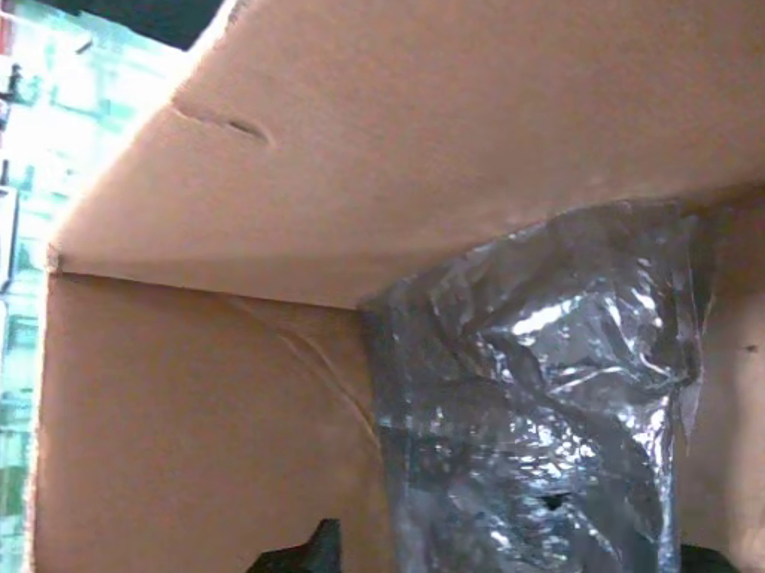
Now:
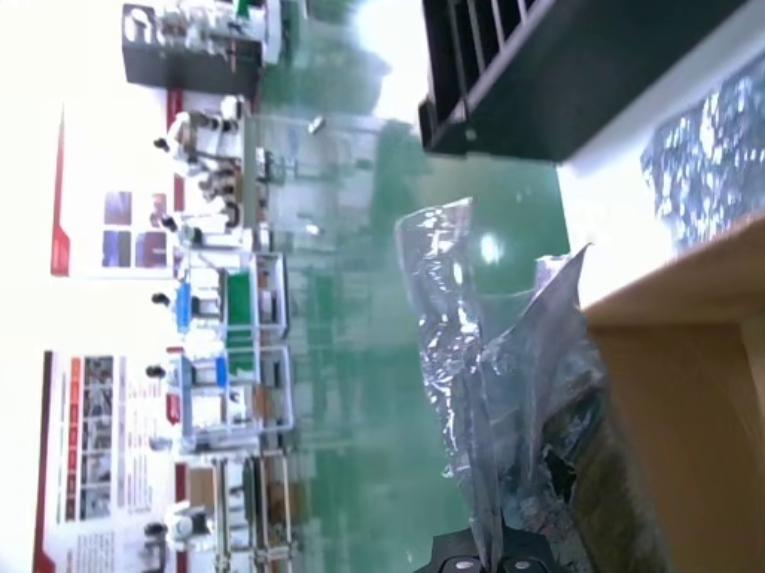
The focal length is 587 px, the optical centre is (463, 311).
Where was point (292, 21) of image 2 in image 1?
out of view
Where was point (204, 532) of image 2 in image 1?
out of view
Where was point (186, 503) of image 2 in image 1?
out of view
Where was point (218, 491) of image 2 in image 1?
out of view
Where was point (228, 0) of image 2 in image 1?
out of view
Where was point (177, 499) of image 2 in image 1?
out of view
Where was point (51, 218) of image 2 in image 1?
out of view
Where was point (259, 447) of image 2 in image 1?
out of view
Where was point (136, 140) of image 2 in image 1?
out of view
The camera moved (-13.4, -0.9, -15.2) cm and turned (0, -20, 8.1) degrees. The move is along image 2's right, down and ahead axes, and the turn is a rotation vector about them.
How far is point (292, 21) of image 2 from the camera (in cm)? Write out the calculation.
Same point in image 1: out of view, so can't triangulate
Estimated depth ≈ 621.1 cm
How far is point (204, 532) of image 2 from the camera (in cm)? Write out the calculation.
Same point in image 1: out of view, so can't triangulate
Estimated depth ≈ 637.6 cm
